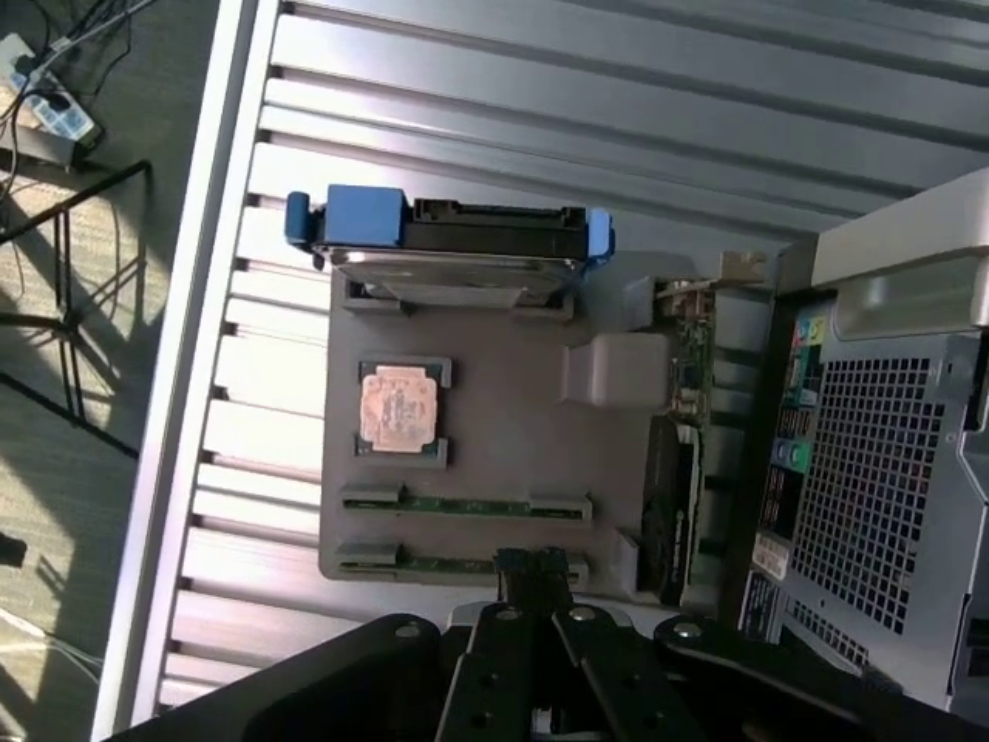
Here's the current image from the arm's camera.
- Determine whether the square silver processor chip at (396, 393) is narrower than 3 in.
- Yes
